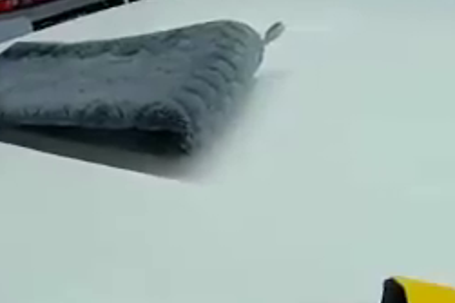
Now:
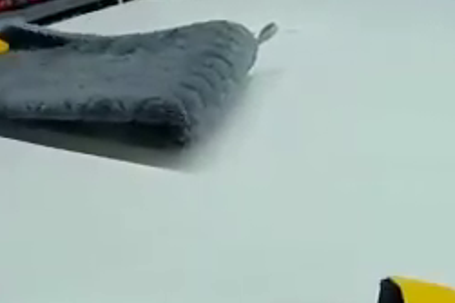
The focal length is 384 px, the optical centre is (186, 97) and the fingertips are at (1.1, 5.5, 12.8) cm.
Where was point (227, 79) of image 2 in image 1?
[231, 81]
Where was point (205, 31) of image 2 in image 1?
[209, 32]
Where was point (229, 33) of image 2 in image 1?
[234, 34]
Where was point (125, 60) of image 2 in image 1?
[127, 62]
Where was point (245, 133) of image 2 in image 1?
[250, 136]
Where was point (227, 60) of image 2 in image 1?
[231, 62]
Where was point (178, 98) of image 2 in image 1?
[179, 103]
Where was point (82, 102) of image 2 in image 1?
[80, 108]
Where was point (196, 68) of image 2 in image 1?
[199, 70]
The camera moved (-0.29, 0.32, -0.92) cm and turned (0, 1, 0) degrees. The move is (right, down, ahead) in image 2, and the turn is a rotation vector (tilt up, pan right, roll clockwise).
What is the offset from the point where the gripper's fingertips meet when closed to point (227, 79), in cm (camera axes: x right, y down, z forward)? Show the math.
In image 1: (231, 81)
Lens distortion: small
With the camera's turn undone = (231, 81) rotated by (0, -1, 0) degrees = (224, 81)
Shift in x = 224 - 227 = -3 px, too small to triangulate
Depth by eye ~ 29.0 cm
Right of the camera = (x - centre x) * depth / focal length = (227 - 186) * 29.0 / 384 = 3.1 cm
Down from the camera = (y - centre y) * depth / focal length = (79 - 97) * 29.0 / 384 = -1.4 cm
From the fingertips = (right, down, depth) - fingertips = (3.1, -1.4, 29.0) - (1.1, 5.5, 12.8) = (2.0, -6.9, 16.2) cm
Between the fingers? no
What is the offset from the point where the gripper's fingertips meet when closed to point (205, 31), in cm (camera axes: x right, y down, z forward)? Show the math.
In image 1: (209, 32)
Lens distortion: small
With the camera's turn undone = (209, 32) rotated by (0, -1, 0) degrees = (202, 32)
Shift in x = 202 - 205 = -3 px, too small to triangulate
Depth by eye ~ 35.2 cm
Right of the camera = (x - centre x) * depth / focal length = (205 - 186) * 35.2 / 384 = 1.7 cm
Down from the camera = (y - centre y) * depth / focal length = (31 - 97) * 35.2 / 384 = -6.1 cm
From the fingertips = (right, down, depth) - fingertips = (1.7, -6.1, 35.2) - (1.1, 5.5, 12.8) = (0.6, -11.6, 22.4) cm
Between the fingers? no
